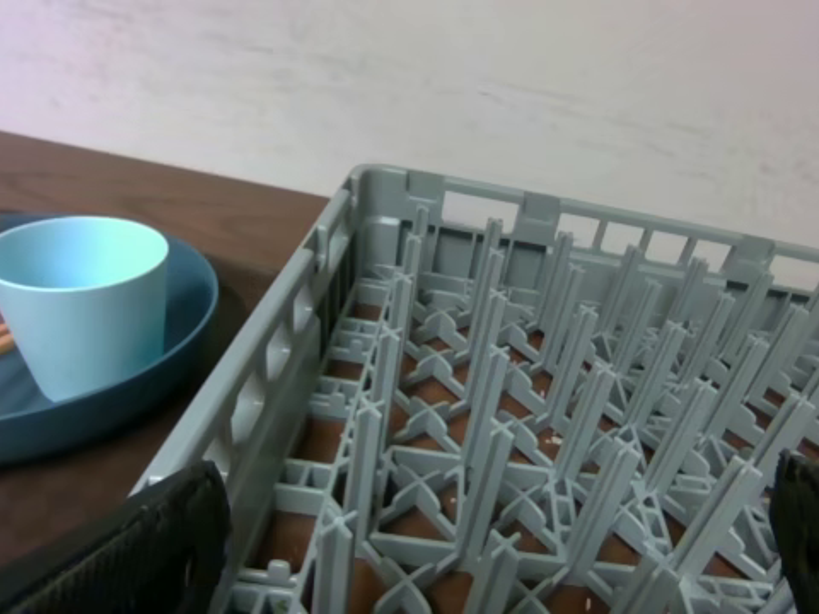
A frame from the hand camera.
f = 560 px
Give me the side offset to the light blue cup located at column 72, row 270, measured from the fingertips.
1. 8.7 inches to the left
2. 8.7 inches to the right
1
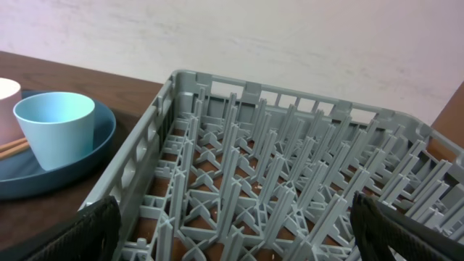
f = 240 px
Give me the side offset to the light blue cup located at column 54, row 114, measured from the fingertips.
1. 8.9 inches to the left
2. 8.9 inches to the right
1
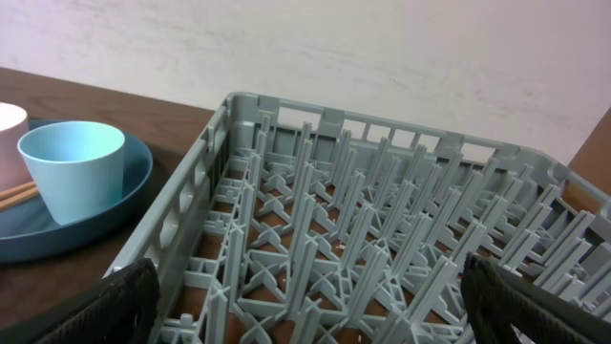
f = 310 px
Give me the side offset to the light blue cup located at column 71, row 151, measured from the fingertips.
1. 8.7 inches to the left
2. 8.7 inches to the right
1
